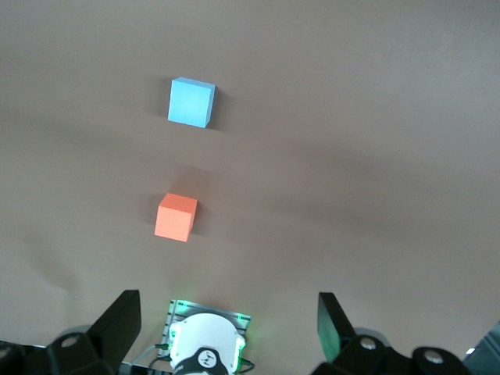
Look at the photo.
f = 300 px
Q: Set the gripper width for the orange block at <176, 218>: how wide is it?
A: 6.6 centimeters
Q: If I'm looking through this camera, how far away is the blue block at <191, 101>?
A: 46.1 centimeters
